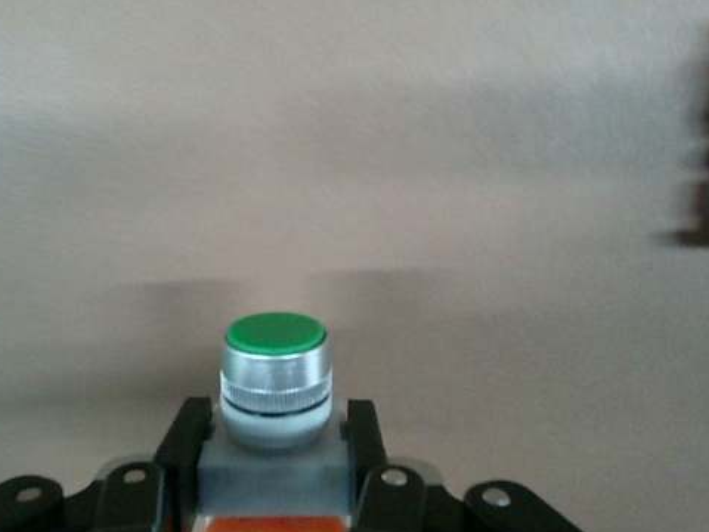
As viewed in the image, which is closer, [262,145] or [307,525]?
[307,525]

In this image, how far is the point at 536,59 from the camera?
192 mm

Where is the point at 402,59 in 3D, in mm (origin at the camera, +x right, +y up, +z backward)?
(16, 68, -187)

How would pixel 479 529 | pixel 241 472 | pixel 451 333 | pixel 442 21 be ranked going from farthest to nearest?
pixel 451 333
pixel 442 21
pixel 241 472
pixel 479 529

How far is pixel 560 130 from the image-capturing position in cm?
20.0

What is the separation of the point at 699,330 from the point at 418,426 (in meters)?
0.112

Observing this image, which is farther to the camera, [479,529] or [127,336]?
[127,336]

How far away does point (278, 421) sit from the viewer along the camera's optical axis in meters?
0.139

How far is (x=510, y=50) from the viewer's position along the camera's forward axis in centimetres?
19.1

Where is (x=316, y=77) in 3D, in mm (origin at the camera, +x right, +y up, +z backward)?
(-13, 62, -185)

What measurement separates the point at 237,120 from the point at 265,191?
0.083 ft

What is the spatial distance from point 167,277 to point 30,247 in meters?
0.048

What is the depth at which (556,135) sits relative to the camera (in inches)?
7.86

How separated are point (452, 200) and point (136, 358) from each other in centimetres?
12.6

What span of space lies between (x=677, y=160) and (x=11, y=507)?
221 millimetres

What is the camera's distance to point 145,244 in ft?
0.632

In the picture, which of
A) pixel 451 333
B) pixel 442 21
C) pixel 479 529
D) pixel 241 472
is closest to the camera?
pixel 479 529

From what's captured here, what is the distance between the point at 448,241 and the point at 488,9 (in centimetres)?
7.8

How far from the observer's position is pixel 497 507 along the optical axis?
11.0 centimetres

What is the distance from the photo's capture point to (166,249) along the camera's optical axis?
194 mm

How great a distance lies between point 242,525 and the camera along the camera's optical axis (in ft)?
0.469

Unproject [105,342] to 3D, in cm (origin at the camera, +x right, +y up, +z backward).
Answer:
(-8.9, -2.7, -20.0)
